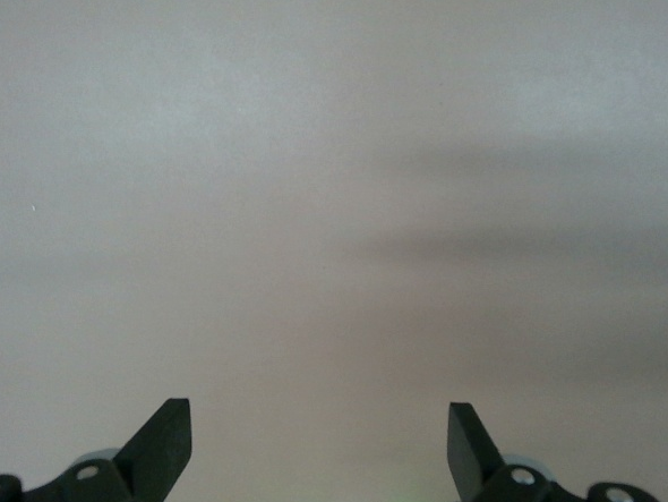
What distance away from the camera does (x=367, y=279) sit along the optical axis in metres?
0.565

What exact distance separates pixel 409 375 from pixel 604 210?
0.329m

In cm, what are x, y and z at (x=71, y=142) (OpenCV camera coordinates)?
(-31.0, -12.9, 52.9)

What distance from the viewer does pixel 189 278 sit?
0.571m

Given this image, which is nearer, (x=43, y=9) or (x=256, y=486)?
(x=43, y=9)

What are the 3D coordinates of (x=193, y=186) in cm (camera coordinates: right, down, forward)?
(-17.1, -7.8, 53.9)

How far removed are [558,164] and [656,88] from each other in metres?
0.133

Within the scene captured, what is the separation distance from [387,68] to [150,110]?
278 mm

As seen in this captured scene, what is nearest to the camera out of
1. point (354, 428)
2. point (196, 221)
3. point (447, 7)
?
point (447, 7)

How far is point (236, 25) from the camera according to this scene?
48.9cm

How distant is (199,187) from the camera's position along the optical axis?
1.768 feet

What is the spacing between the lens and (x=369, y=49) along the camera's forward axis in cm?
49.1

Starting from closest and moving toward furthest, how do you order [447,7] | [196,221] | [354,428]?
[447,7]
[196,221]
[354,428]

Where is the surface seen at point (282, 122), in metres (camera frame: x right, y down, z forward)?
(-0.060, -0.149, 0.515)

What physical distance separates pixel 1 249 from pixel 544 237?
2.256 ft

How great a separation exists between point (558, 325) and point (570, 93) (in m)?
0.295

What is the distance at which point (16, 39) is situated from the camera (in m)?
0.500

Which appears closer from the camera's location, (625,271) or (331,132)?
(331,132)

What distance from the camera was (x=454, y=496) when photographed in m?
0.658

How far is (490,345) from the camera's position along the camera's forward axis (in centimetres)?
58.6

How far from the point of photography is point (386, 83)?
0.499 m

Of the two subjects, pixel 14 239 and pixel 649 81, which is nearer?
pixel 649 81

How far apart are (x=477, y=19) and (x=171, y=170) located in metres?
0.390
